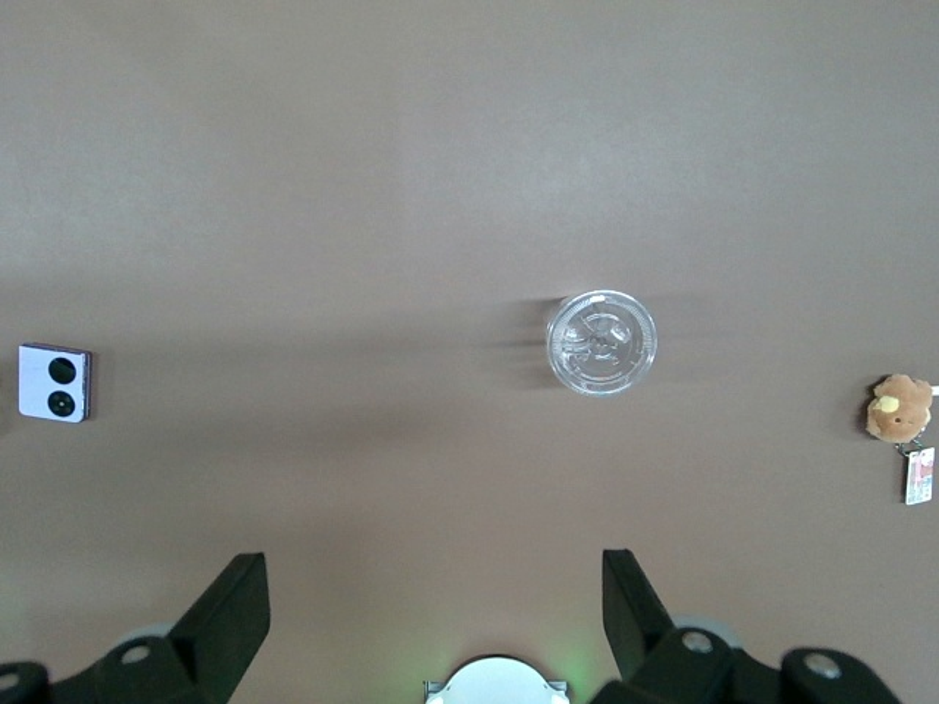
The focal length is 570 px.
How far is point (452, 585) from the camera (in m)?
0.711
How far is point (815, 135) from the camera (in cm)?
60.4
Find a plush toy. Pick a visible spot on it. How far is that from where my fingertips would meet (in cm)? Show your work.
Where the fingertips would meet: at (435, 561), depth ≈ 16.4 cm
Plush toy: at (898, 411), depth ≈ 63.0 cm
Forward = object depth − fingertip depth = 63.0 − 16.4 = 46.6 cm
Right of the fingertips ≈ 48.8 cm
Down from the fingertips ≈ 0.4 cm
Total distance = √(forward² + right² + down²) = √(46.6² + 48.8² + 0.4²) = 67.5 cm
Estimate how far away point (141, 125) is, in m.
0.609
